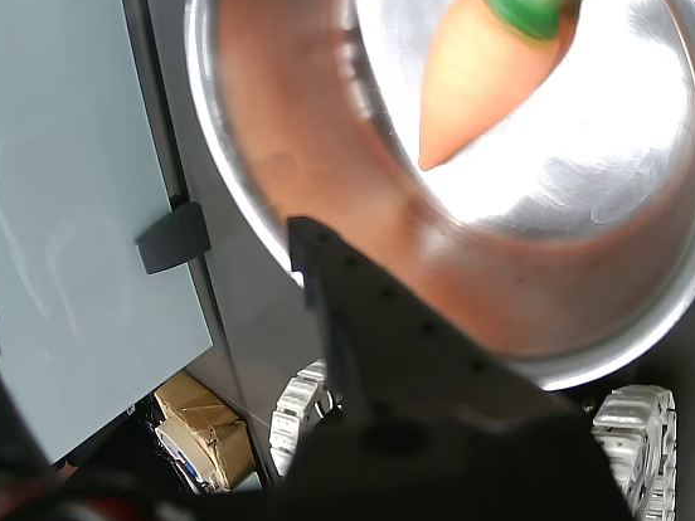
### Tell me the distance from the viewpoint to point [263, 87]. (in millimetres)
About 245 mm from the camera.

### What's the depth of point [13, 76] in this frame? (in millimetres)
Maybe 322 mm.

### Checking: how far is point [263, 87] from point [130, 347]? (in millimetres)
About 341 mm, straight-line.

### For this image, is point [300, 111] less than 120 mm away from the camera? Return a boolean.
false

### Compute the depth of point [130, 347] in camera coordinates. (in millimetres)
Depth: 489 mm.

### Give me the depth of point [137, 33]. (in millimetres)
384 mm, roughly.

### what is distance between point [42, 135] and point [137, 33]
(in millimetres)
Estimated: 114 mm.

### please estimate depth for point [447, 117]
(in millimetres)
Somewhere near 240 mm.

